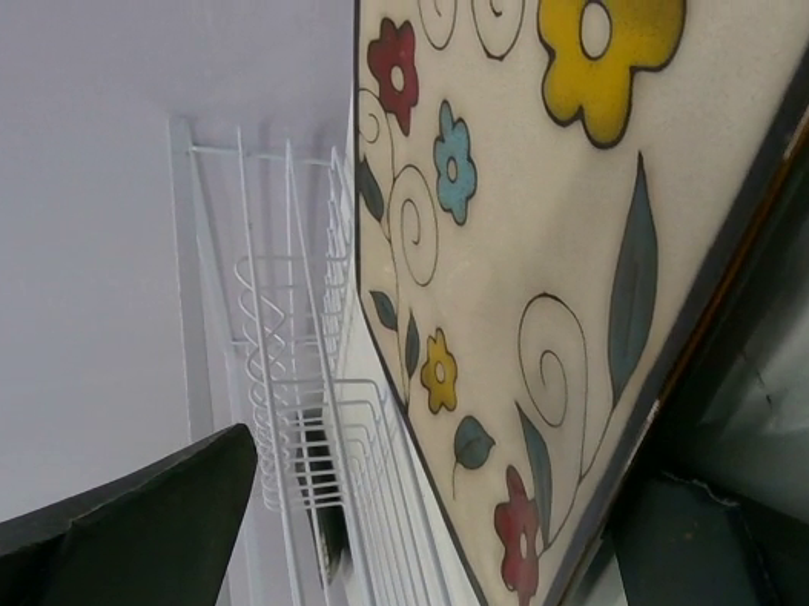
**Which side of the image is free of the cream floral plate located at (573, 161), left or right?**
Left.

**Does the right half of the photo contain more or less of the cream floral plate located at (573, 161) than the left half?**
More.

